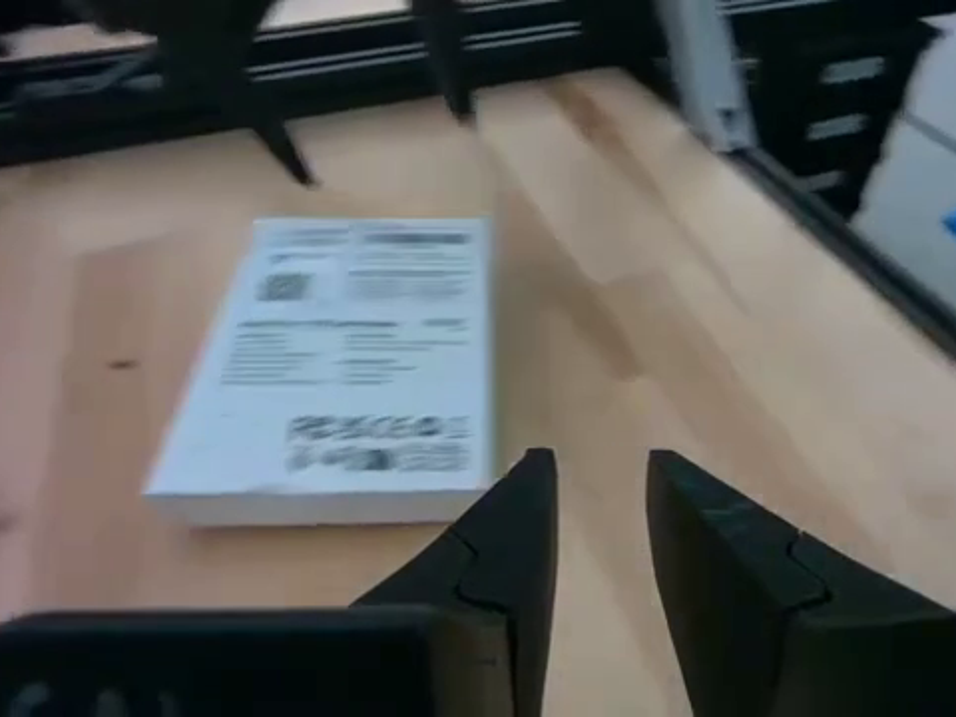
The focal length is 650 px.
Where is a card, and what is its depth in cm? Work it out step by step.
Position in the image: (343, 371)
Opposite edges: (189, 374), (493, 366)
Size in the image = √((493 - 189)² + (374 - 366)²) = 304 px
True size ≈ 8.7 cm
Depth = focal length × true size / size in the image = 650 × 8.7 / 304 = 18.6 cm
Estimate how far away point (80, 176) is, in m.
0.298
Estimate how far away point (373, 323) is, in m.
0.200
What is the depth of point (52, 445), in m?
0.192
